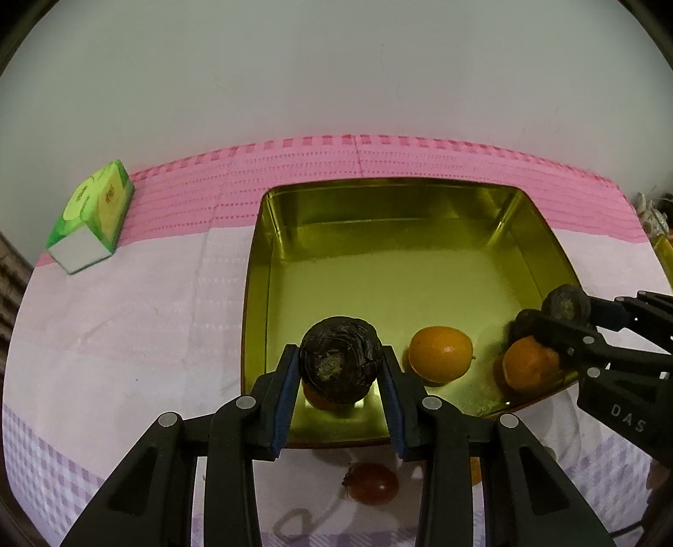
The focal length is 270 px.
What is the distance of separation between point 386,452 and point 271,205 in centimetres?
19.2

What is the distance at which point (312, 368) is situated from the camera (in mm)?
104

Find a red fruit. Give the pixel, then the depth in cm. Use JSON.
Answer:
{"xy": [373, 483], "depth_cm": 10.6}

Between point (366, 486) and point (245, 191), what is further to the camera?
point (245, 191)

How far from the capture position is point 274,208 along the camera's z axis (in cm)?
20.1

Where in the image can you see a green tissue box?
(93, 216)

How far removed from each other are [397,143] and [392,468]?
340 mm

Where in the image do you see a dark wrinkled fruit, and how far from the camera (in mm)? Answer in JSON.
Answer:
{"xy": [341, 364], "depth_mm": 101}

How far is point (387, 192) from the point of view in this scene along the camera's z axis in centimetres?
20.6

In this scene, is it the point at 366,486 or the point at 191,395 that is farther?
the point at 191,395

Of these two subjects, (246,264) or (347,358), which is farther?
(246,264)

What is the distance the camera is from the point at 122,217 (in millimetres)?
256

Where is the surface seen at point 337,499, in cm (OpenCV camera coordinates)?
(0.0, 13.5, 11.5)

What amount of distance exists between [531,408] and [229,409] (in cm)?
19.8

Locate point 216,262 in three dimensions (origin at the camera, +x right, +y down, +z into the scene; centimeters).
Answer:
(-10.4, -1.0, 21.3)

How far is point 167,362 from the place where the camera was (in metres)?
0.163

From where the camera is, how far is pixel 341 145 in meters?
0.303

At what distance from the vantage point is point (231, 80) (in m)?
0.241

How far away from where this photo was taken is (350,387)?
0.099 metres

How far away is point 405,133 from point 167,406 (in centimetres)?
39.6
